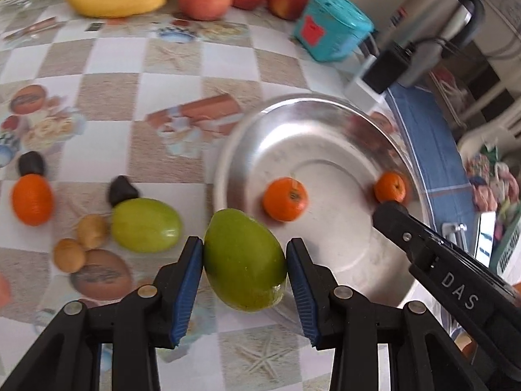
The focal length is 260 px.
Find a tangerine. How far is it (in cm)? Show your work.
Pixel: (284, 197)
Opposite edges: (273, 218), (297, 181)
Size in pixels = √((297 − 273)² + (218 − 181)²) = 44 px
Actual size ≈ 3.6 cm
Distance from the camera = focal length × actual size ÷ size in pixels = 260 × 3.6 ÷ 44 = 21.3 cm
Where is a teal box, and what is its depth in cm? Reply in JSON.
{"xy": [331, 28], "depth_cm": 27.8}
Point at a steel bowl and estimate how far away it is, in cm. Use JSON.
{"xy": [319, 140], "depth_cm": 26.6}
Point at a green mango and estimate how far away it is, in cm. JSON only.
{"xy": [243, 255], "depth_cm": 10.4}
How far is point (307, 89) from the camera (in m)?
0.296
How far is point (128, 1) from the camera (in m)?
0.249
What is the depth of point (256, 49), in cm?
30.2
